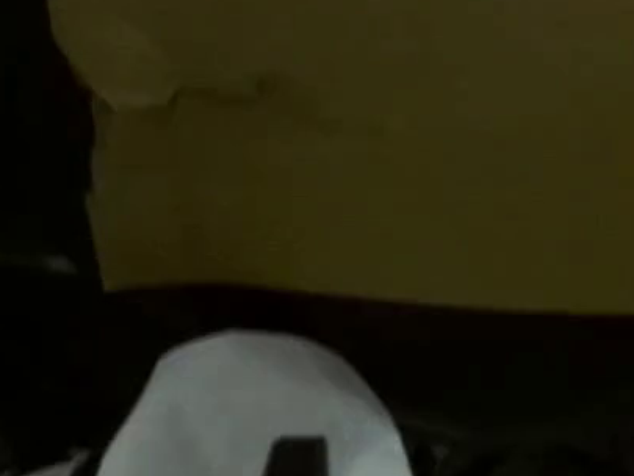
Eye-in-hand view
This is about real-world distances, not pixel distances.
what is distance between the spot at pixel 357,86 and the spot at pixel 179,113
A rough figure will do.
90 millimetres.
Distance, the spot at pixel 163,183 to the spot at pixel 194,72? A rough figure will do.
63 millimetres.
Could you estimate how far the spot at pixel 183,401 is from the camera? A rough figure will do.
520 millimetres.
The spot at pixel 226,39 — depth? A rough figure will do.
552 millimetres.
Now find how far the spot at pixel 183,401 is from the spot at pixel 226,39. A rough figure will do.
170 millimetres.
